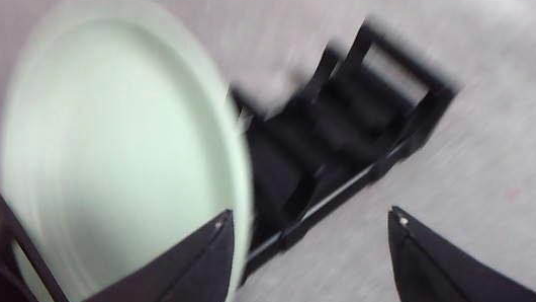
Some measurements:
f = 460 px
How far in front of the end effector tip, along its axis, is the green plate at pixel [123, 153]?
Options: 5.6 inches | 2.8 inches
5.6 inches
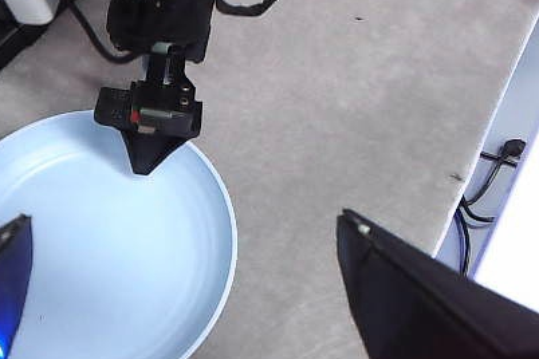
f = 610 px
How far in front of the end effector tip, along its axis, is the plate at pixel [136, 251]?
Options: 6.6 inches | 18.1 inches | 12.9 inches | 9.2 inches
9.2 inches
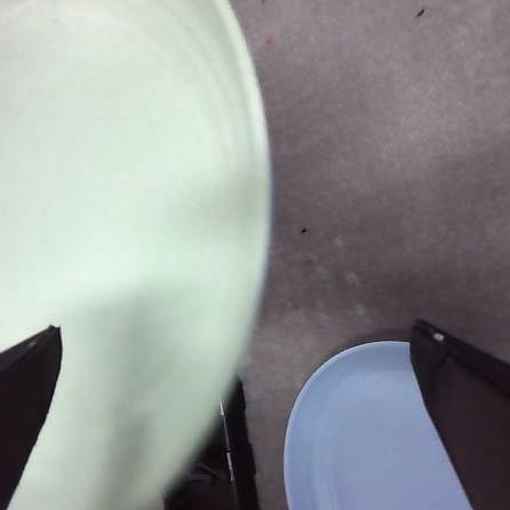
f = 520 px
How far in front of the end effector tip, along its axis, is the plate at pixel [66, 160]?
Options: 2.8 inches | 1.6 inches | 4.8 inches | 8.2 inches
2.8 inches
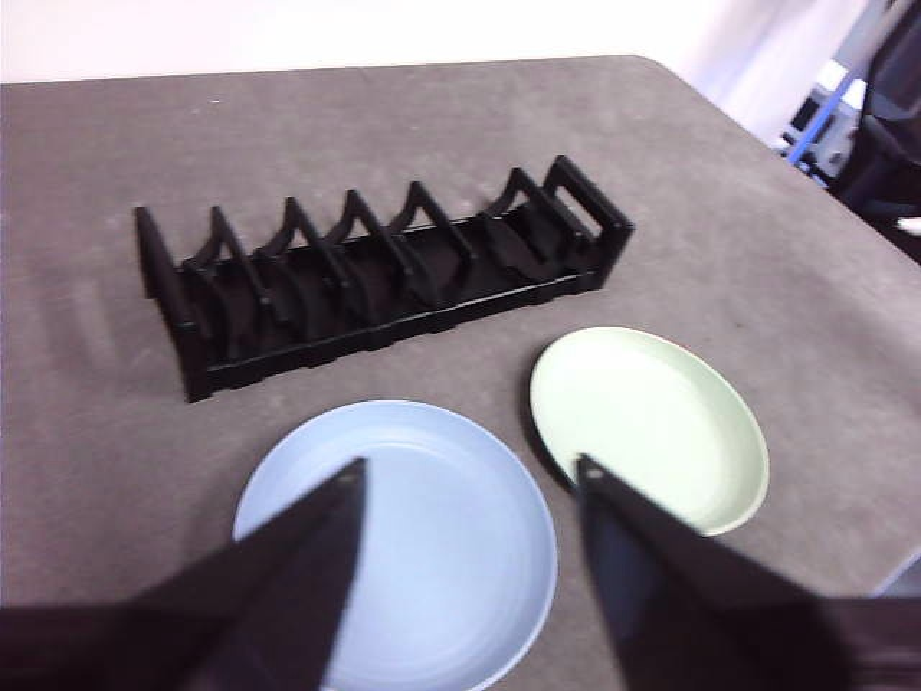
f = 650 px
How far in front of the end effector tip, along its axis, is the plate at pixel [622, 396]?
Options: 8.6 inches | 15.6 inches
15.6 inches
